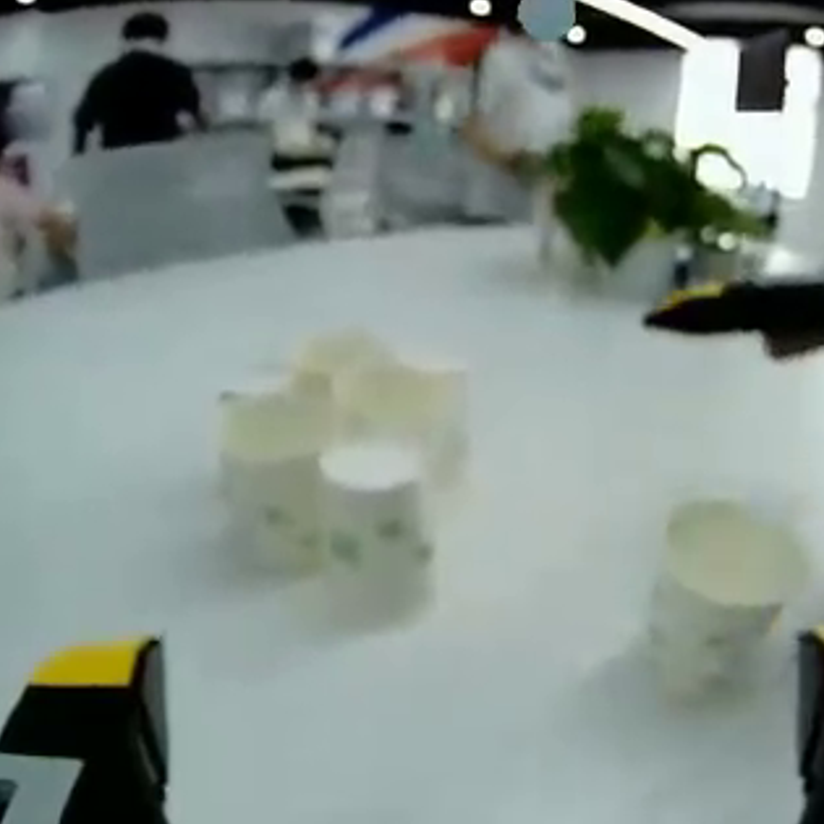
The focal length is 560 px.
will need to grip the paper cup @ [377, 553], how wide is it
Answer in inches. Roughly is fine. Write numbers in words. two inches
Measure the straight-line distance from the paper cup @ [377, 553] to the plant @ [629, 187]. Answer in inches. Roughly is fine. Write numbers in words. twenty-seven inches
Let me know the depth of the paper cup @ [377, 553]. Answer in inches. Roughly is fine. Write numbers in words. ten inches
